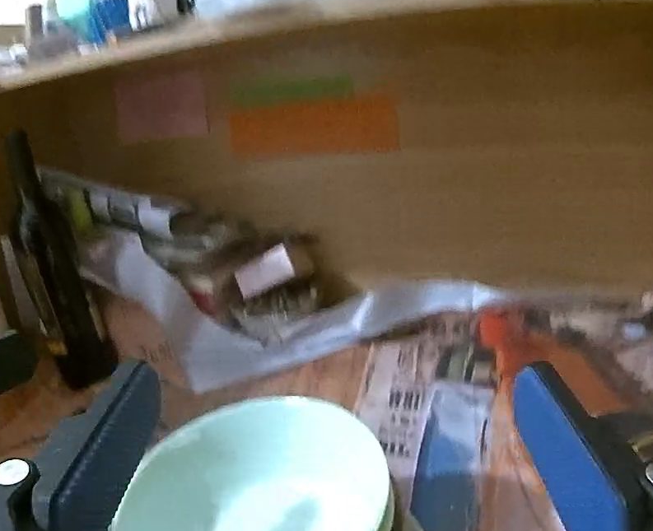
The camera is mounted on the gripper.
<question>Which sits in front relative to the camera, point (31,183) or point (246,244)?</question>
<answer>The nearer one is point (31,183).</answer>
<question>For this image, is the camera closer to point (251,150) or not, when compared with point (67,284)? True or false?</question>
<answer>False.</answer>
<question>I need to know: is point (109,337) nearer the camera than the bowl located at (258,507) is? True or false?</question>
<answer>False.</answer>
